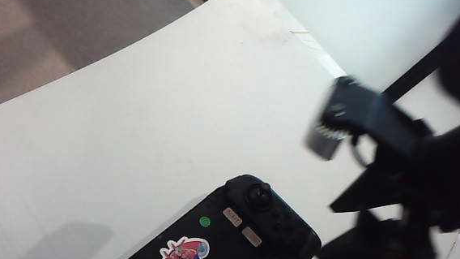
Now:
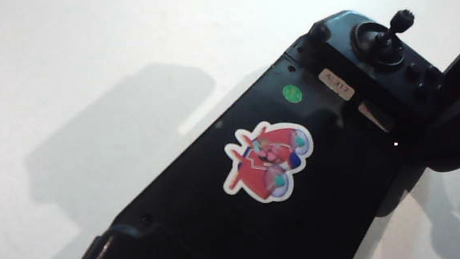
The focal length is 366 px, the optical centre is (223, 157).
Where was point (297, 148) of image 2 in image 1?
[199, 252]
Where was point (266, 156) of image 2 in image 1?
[181, 255]
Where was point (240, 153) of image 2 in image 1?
[167, 253]
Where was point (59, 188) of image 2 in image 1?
out of view
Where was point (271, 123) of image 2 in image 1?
[188, 238]
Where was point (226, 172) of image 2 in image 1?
out of view
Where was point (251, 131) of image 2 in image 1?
[176, 241]
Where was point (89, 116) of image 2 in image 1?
[97, 221]
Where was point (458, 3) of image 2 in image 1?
[351, 155]
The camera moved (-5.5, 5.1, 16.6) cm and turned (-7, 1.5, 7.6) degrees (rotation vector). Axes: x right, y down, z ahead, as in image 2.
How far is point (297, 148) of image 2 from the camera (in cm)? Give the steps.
In image 1: (199, 252)
Lens distortion: small
Corrected for the turn = (199, 252) rotated by (7, -1.5, -7.6) degrees = (200, 209)
Parallax in x = 200 - 297 = -97 px
Pixels from centre = 200 - 223 = -23 px
Depth = (focal length · move right - pixels from centre · move ahead) / parallax = (366 · (-5.5) - (-23) · 16.6) / (-97) = (-2013 - (-381.8)) / (-97) = -1631.2 / (-97) = 16.8 cm
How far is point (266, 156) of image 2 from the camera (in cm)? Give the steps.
In image 1: (181, 255)
Lens distortion: small
Corrected for the turn = (181, 255) rotated by (7, -1.5, -7.6) degrees = (183, 214)
Parallax in x = 183 - 266 = -83 px
Pixels from centre = 183 - 223 = -40 px
Depth = (focal length · move right - pixels from centre · move ahead) / parallax = (366 · (-5.5) - (-40) · 16.6) / (-83) = (-2013 - (-664)) / (-83) = -1349 / (-83) = 16.3 cm
